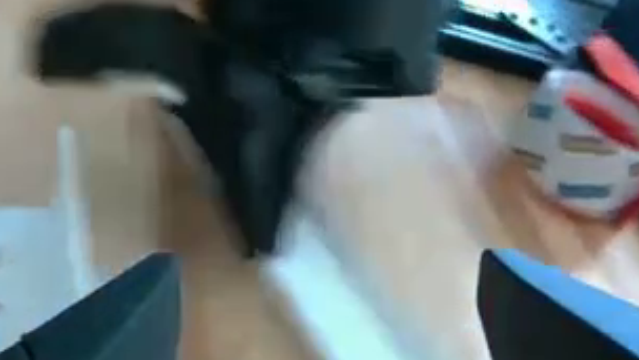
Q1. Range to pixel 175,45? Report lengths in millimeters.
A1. The depth is 256 mm.

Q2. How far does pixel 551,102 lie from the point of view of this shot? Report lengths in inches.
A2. Close to 16.5 in.

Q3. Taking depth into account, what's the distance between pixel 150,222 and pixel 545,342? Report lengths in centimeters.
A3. I'd say 23.1 cm.

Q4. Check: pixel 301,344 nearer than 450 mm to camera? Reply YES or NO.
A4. YES

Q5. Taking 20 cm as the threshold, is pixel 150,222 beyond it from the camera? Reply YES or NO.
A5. YES

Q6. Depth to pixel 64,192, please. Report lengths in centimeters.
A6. 28.5 cm from the camera.

